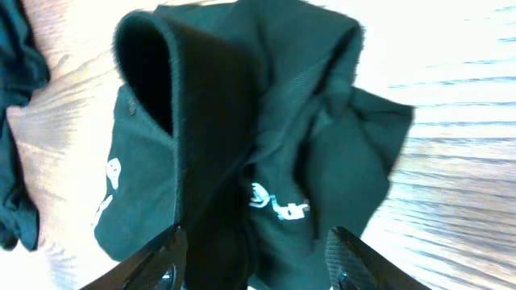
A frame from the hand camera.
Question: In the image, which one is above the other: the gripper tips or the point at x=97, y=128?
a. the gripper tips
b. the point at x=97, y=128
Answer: b

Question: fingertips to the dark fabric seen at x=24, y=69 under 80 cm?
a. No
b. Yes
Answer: b

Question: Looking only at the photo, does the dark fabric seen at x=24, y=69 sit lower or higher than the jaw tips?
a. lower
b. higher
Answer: b

